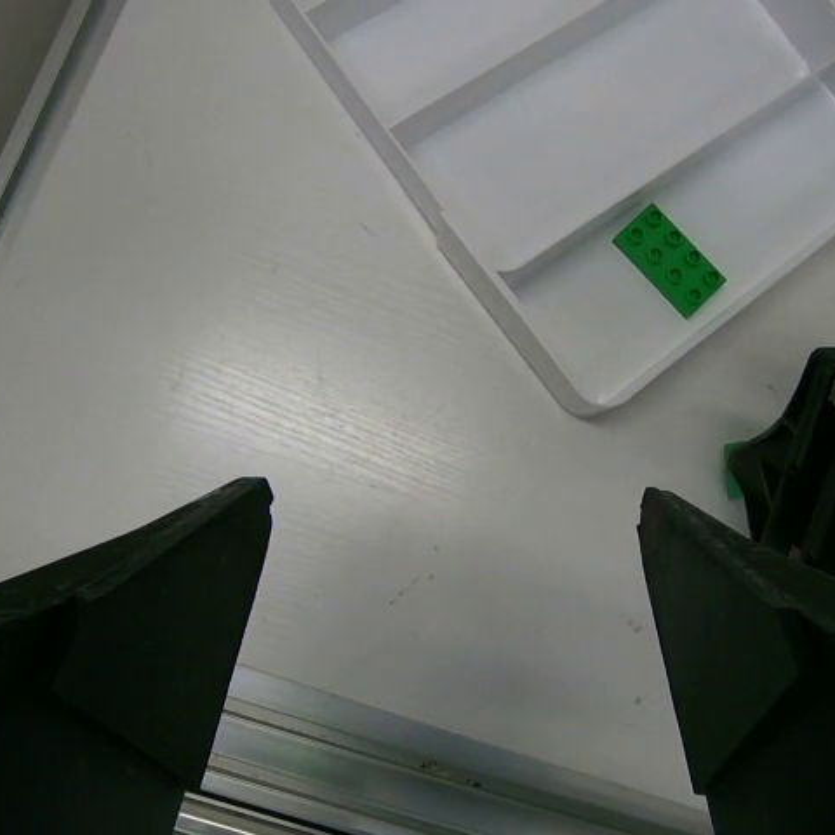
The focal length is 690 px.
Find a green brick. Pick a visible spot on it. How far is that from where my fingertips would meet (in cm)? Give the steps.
Where the fingertips would meet: pixel (450, 500), depth ≈ 14.9 cm
Green brick: pixel (665, 256), depth ≈ 39.3 cm
Forward = object depth − fingertip depth = 39.3 − 14.9 = 24.4 cm
Right of the fingertips ≈ 11.4 cm
Down from the fingertips ≈ -11.3 cm
Total distance = √(forward² + right² + down²) = √(24.4² + 11.4² + (-11.3)²) = 29.2 cm
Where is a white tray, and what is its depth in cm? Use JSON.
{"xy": [531, 120], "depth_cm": 40.1}
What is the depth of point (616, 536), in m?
0.38
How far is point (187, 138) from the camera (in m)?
0.38
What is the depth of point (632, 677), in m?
0.37
